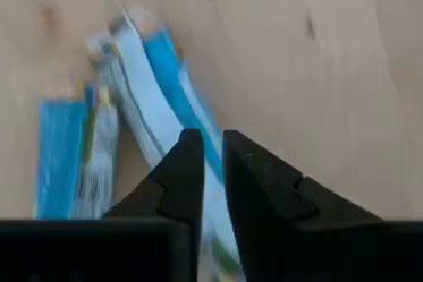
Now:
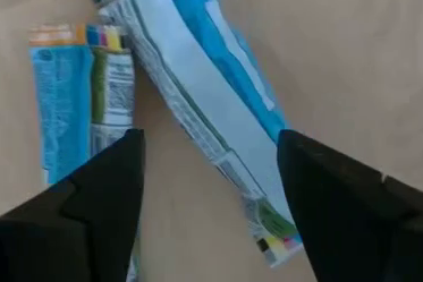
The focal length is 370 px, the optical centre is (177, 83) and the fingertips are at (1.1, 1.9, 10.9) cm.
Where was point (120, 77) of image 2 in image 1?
[107, 127]
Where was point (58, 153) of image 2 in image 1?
[49, 186]
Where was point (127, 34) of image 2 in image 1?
[116, 94]
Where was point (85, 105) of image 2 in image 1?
[76, 147]
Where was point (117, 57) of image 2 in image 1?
[106, 111]
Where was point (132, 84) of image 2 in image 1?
[115, 133]
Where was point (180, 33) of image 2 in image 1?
[156, 95]
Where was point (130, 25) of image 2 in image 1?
[119, 87]
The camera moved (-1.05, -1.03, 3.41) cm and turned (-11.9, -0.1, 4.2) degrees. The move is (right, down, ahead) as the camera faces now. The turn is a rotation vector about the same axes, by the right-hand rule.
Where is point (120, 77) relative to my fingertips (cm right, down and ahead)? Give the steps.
In image 1: (107, 127)
Lens distortion: small
With the camera's turn undone = (107, 127) rotated by (11.9, 0.1, -4.2) degrees = (109, 55)
Disparity in y = 55 - 77 = -22 px
Pixels from centre = 55 - 83 = -28 px
Depth = (focal length · move down - pixels from centre · move ahead) / disparity = (370 · (-1.03) - (-28) · 3.41) / (-22) = (-381.1 - (-95.48)) / (-22) = -285.62 / (-22) = 13.0 cm
Right of the camera = (x - centre x) · depth / focal length = (120 - 177) · 13.0 / 370 = -2.0 cm
Down from the camera = (y - centre y) · depth / focal length = (77 - 83) · 13.0 / 370 = -0.2 cm
Offset = (right, down, depth) - fingertips = (-2.0, -0.2, 13.0) - (1.1, 1.9, 10.9) = (-3.1, -2.1, 2.1) cm
Would the fingertips close on that exact spot? no
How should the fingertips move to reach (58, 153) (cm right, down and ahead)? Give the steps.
In image 1: (49, 186)
Lens distortion: small
With the camera's turn undone = (49, 186) rotated by (11.9, 0.1, -4.2) degrees = (59, 115)
Disparity in y = 115 - 153 = -38 px
Pixels from centre = 115 - 83 = 32 px
Depth = (focal length · move down - pixels from centre · move ahead) / disparity = (370 · (-1.03) - 32 · 3.41) / (-38) = (-381.1 - 109.12) / (-38) = -490.22 / (-38) = 12.9 cm
Right of the camera = (x - centre x) · depth / focal length = (58 - 177) · 12.9 / 370 = -4.1 cm
Down from the camera = (y - centre y) · depth / focal length = (153 - 83) · 12.9 / 370 = 2.4 cm
Offset = (right, down, depth) - fingertips = (-4.1, 2.4, 12.9) - (1.1, 1.9, 10.9) = (-5.2, 0.5, 2.0) cm
Would the fingertips close on that exact spot? no
